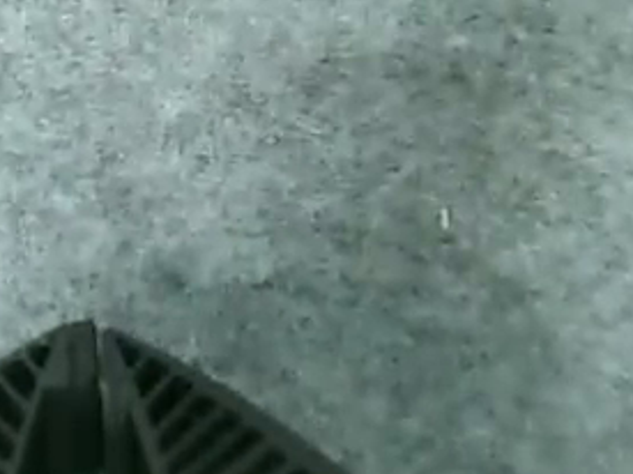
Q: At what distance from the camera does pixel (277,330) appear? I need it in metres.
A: 0.158 metres
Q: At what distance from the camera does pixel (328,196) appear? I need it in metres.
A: 0.164 metres
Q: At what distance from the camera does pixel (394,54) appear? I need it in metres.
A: 0.170 metres
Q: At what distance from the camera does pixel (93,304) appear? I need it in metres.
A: 0.156 metres
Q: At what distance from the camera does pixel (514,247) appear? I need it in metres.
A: 0.165 metres
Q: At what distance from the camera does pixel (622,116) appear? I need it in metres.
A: 0.172 metres
